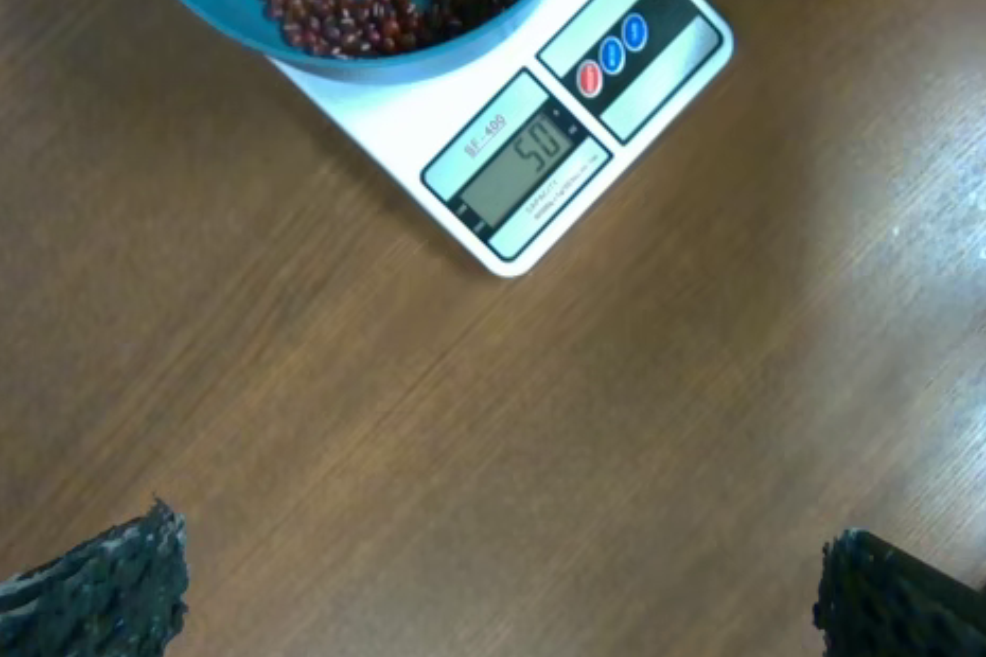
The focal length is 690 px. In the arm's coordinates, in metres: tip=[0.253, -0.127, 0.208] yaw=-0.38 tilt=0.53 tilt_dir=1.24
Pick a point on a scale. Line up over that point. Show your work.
Scale: pixel (505, 138)
Spot straight below the gripper: (525, 429)
Error right in the image ≈ -0.009 m
Error up in the image ≈ 0.128 m
Image right, in the arm's axes = (cos(yaw), sin(yaw)) = (cos(-0.38), sin(-0.38)) = (0.929, -0.371)
Image up, in the arm's axes = (-sin(yaw), cos(yaw)) = (0.371, 0.929)
Move = error right × image right + error up × image up = -0.009 × (0.929, -0.371) + 0.128 × (0.371, 0.929) = (0.039, 0.122) m
Goal = tip + move = (0.253, -0.127) + (0.039, 0.122) = (0.292, -0.005) m
Length of the move = √(0.039² + 0.122²) = 0.128 m
Lined up before moving (within 0.02 m)? 0.128 ≥ 0.02, so no
